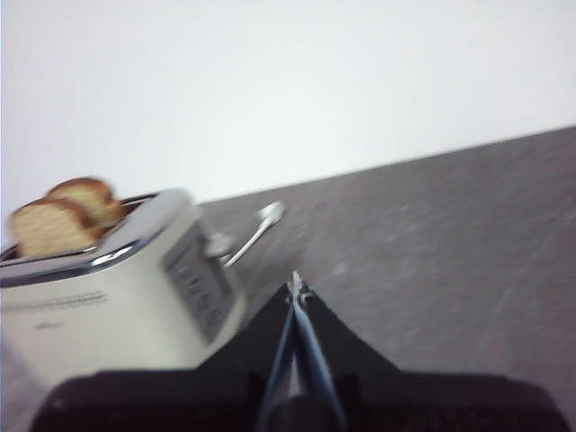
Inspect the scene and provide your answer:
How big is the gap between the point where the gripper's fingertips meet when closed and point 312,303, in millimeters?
22

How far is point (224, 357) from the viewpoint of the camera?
0.274ft

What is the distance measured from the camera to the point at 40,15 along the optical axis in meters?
0.790

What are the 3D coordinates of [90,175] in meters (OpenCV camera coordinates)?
(-0.488, -0.095, 0.973)

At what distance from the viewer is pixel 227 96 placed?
0.786 m

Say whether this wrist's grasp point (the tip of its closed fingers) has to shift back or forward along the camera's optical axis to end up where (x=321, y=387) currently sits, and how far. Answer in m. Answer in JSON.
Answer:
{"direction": "back", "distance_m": 0.050}

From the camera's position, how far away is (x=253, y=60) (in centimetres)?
73.8

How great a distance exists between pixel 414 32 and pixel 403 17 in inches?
1.15

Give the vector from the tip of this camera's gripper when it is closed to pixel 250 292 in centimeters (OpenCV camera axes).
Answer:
(-6.0, 7.9, 41.8)

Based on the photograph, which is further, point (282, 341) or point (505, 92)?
point (505, 92)

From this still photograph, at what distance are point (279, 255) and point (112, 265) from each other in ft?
0.997

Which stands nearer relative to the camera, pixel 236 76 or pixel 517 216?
pixel 517 216

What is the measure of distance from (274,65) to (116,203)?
0.430m

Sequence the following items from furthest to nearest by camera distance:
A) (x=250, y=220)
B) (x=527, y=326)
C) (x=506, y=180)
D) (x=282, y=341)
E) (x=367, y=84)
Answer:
1. (x=250, y=220)
2. (x=367, y=84)
3. (x=506, y=180)
4. (x=527, y=326)
5. (x=282, y=341)

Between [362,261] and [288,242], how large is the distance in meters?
0.150

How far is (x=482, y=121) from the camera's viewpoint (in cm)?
69.3

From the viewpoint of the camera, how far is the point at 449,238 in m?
0.508

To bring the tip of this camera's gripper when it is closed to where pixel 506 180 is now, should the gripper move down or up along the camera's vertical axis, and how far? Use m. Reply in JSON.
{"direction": "up", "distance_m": 0.075}

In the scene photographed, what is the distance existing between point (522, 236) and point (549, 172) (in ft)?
0.529

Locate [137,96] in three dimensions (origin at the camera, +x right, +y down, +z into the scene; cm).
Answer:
(-32.2, -24.1, 83.2)

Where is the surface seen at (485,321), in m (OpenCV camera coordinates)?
(0.176, 0.099, 0.376)

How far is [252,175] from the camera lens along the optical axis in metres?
0.864

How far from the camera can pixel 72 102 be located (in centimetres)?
87.7

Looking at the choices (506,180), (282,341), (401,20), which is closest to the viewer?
(282,341)

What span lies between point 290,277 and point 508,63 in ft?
1.568

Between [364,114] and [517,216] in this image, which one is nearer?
[517,216]

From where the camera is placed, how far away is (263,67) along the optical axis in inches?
29.12
